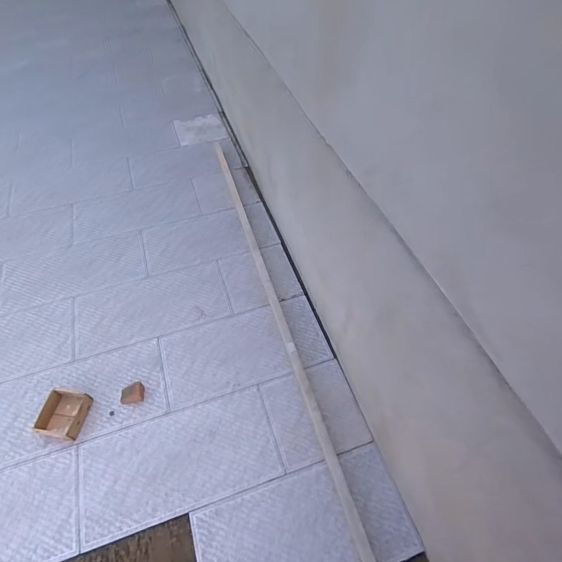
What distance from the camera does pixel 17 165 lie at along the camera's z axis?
199.9cm

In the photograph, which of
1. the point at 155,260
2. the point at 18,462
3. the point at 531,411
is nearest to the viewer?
the point at 531,411

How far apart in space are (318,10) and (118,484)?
4.384 ft

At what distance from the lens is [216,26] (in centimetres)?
200.0

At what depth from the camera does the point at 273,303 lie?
4.828ft

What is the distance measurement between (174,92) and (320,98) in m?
2.00

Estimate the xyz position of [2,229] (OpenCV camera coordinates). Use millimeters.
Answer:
(-1293, -237, 1741)

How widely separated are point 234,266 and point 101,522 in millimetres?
984

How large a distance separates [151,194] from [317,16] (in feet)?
4.53

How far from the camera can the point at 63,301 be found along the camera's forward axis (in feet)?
5.01

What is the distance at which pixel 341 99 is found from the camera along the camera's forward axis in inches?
31.19

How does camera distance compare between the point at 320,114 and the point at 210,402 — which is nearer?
the point at 320,114

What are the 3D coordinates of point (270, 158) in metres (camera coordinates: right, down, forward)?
(-0.046, -0.515, 1.574)

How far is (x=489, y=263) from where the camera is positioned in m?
0.51

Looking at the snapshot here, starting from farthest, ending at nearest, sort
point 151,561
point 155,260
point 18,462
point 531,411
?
point 155,260
point 18,462
point 151,561
point 531,411

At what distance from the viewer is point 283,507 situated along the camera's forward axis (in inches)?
42.94

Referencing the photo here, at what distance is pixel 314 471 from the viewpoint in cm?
115.0

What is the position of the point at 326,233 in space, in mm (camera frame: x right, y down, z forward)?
(139, -146, 1143)

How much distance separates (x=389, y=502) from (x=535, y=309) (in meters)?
0.89

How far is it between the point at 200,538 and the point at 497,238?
107.6 cm

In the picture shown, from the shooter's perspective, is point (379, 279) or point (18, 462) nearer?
point (379, 279)

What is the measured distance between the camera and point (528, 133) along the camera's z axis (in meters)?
0.41

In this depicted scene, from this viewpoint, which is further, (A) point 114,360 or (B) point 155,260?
(B) point 155,260
